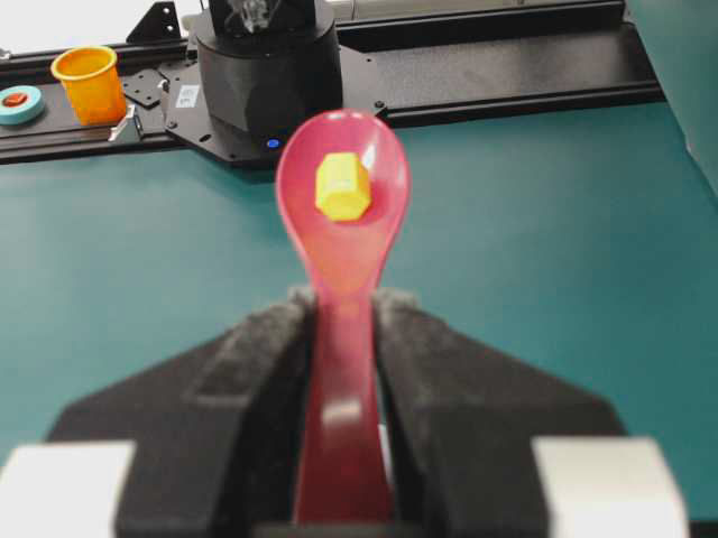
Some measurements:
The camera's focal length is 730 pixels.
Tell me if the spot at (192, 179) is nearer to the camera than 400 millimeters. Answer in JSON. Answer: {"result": false}
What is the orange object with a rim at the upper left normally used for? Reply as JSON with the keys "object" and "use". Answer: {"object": "cup", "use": "holding drinks"}
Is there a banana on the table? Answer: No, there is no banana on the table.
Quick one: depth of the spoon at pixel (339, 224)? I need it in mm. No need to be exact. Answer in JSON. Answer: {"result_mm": 173}
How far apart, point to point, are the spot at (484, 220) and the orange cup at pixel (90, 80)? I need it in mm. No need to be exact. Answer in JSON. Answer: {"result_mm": 357}
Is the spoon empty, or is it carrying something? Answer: The spoon is carrying a small yellow block.
